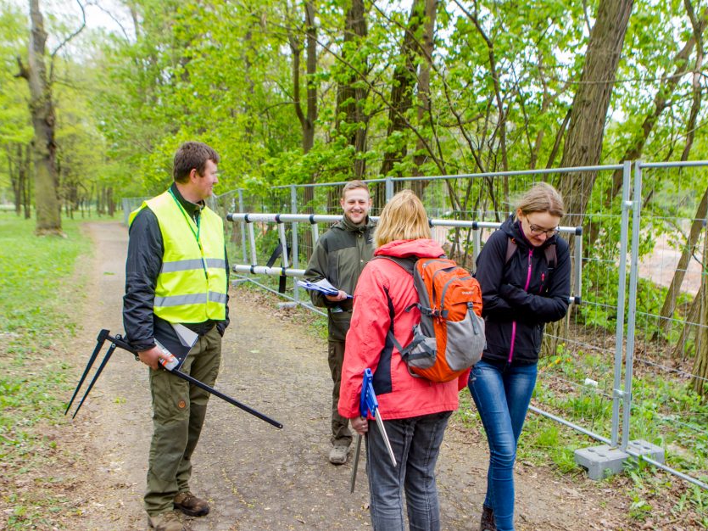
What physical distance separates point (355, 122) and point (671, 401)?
7802 mm

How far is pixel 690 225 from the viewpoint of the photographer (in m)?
4.30

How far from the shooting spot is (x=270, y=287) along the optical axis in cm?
1045

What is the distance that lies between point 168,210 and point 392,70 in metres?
8.04

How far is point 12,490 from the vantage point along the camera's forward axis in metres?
3.39

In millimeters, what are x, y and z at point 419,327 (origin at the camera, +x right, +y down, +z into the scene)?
(281, 269, 2356)

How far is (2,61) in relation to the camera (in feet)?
55.3

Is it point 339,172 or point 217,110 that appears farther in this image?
point 217,110

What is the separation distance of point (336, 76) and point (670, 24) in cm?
581

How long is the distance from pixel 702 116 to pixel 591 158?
14.9 feet

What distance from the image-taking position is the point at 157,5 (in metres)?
21.7

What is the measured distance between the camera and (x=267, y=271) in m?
5.77

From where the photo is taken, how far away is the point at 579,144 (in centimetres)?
642

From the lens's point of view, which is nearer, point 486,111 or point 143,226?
point 143,226

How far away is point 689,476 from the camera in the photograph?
3.72 m

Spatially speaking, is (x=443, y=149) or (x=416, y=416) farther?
(x=443, y=149)

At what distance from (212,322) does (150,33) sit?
904 inches

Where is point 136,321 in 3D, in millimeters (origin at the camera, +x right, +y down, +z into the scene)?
(-1135, 293, 2798)

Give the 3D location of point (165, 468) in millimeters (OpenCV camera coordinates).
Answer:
(-1050, 1132, 3001)

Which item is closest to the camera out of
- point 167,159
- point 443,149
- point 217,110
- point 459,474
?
point 459,474

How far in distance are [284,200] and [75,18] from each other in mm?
18092

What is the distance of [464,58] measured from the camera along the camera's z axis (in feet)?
28.9

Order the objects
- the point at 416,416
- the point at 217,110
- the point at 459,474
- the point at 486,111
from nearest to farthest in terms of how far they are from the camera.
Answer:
the point at 416,416
the point at 459,474
the point at 486,111
the point at 217,110
